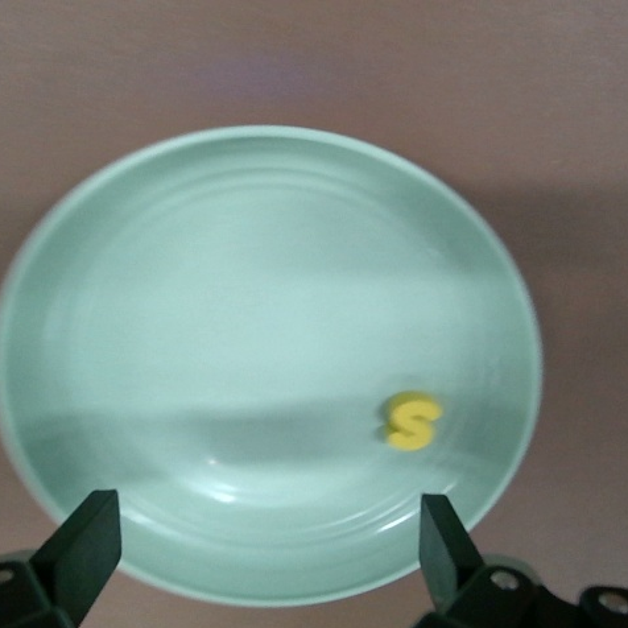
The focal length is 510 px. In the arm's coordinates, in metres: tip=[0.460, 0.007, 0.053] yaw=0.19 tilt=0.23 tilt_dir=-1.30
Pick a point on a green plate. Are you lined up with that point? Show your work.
Green plate: pixel (215, 315)
Spot straight below the gripper: (277, 417)
Error right in the picture: about -0.022 m
Error up in the picture: about 0.046 m
Picture right, in the arm's axes = (cos(yaw), sin(yaw)) = (cos(0.19), sin(0.19)) = (0.982, 0.189)
Picture up, in the arm's axes = (-sin(yaw), cos(yaw)) = (-0.189, 0.982)
Move = error right * picture right + error up * picture up = -0.022 * (0.982, 0.189) + 0.046 * (-0.189, 0.982) = (-0.030, 0.041) m
Target = tip + move = (0.460, 0.007) + (-0.030, 0.041) = (0.430, 0.048) m
Distance to move = sqrt((-0.030)^2 + 0.041^2) = 0.051 m
Lined up (within 0.02 m)? 0.051 >= 0.02, so no
